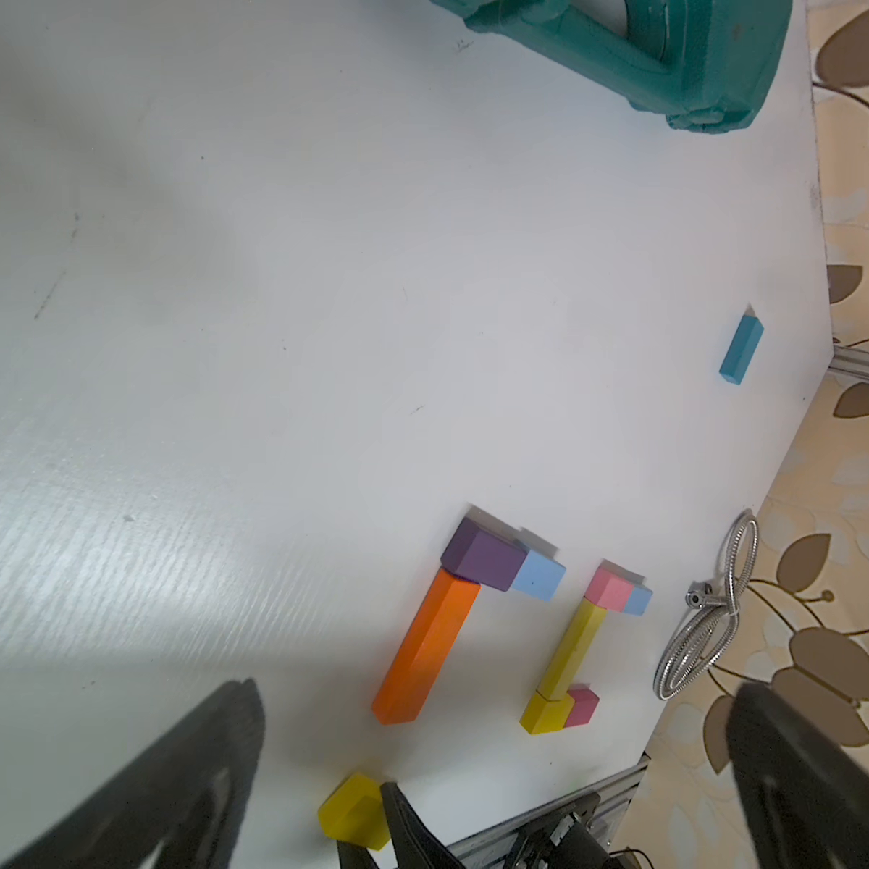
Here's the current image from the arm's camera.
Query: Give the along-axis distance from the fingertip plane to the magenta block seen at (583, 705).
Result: 255 millimeters
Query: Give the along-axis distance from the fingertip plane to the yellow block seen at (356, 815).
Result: 100 millimeters
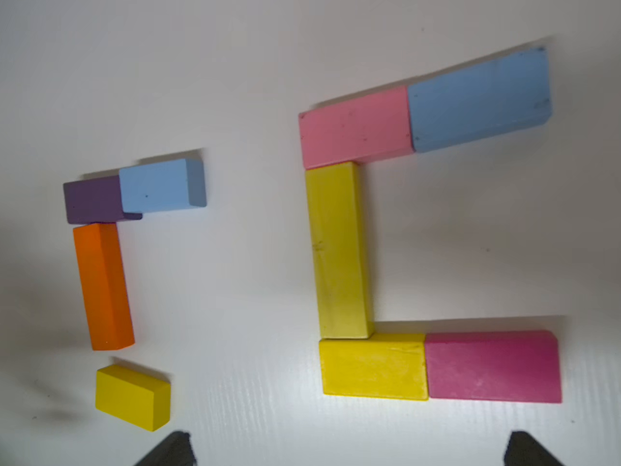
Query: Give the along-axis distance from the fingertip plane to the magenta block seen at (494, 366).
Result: 62 millimeters
